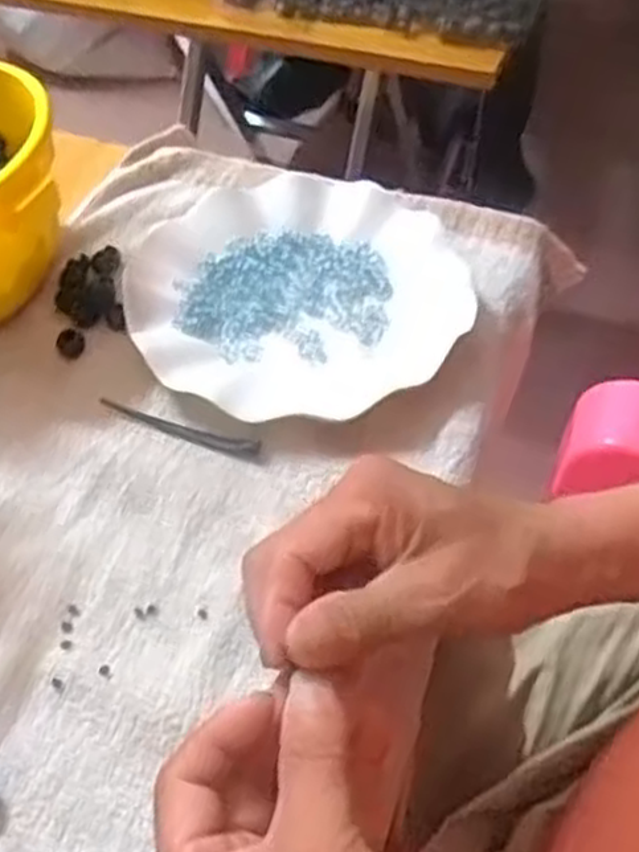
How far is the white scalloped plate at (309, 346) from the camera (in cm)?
53.1
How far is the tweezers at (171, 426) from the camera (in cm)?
48.7
